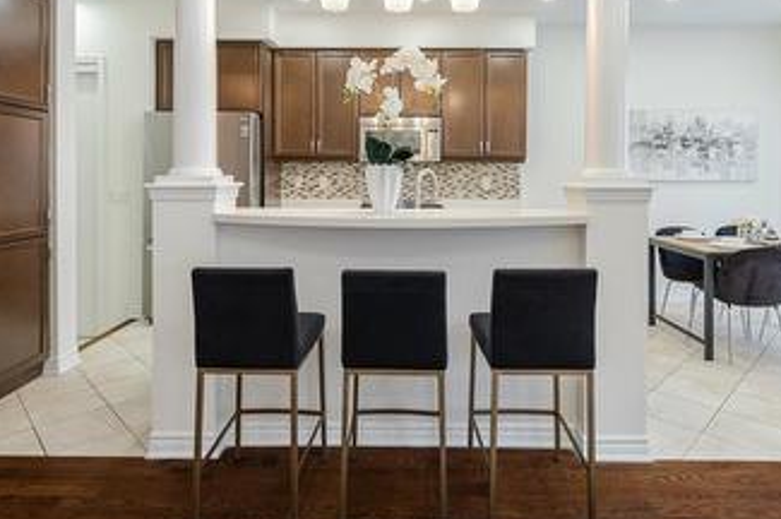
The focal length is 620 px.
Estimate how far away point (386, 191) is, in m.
2.855
